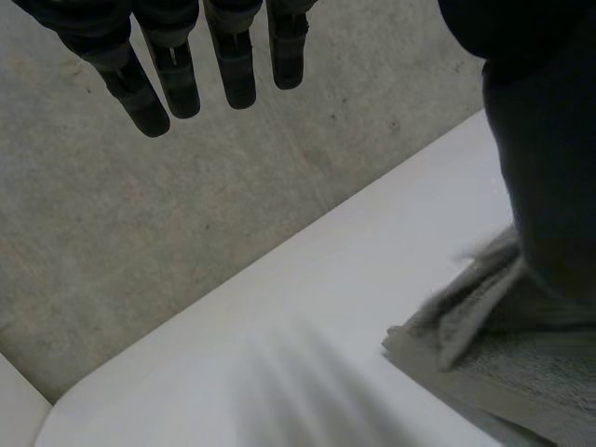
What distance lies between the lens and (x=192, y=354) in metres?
0.462

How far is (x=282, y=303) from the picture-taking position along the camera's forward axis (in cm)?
46.1

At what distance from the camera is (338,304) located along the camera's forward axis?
388mm

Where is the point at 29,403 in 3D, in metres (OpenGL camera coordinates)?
(-0.397, -0.261, -0.535)

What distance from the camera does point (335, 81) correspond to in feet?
2.265

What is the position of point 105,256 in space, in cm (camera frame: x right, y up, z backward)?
(-31.4, -4.9, -59.2)

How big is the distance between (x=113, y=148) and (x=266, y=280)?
32.1 cm

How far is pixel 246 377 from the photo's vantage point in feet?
1.161

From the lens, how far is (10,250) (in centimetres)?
54.7

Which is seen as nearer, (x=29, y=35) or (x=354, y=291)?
(x=354, y=291)

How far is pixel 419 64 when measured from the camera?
0.748 metres

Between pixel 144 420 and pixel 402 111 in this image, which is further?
pixel 402 111

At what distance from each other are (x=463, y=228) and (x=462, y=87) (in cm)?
53.1

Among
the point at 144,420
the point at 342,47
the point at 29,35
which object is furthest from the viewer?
the point at 342,47

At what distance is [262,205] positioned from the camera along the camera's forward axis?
0.670m

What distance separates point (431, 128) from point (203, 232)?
1.705 ft

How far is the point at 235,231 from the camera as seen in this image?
658mm

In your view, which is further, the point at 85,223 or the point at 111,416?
the point at 85,223

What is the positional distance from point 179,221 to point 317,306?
0.326 meters

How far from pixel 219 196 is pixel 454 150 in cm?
42.9

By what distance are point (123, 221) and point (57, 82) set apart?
0.226 meters

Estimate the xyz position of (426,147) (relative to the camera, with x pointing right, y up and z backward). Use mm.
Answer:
(267, 166, -766)

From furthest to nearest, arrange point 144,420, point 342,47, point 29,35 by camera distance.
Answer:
point 342,47, point 29,35, point 144,420
